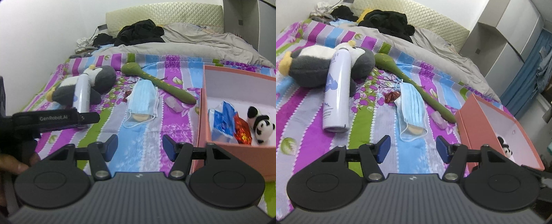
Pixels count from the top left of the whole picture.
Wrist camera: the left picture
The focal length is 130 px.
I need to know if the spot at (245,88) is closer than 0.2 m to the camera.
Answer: no
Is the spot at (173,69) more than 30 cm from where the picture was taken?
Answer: yes
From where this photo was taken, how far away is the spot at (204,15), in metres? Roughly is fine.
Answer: Maybe 1.31 m.
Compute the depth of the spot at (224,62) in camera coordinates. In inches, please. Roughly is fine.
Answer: 22 in, roughly.
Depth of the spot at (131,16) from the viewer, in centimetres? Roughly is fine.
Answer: Maybe 157 cm.
